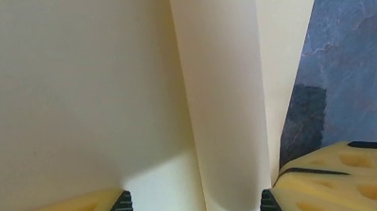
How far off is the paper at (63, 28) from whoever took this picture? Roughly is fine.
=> 71 millimeters.
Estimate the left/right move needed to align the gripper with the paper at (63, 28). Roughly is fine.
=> 25 millimeters left.
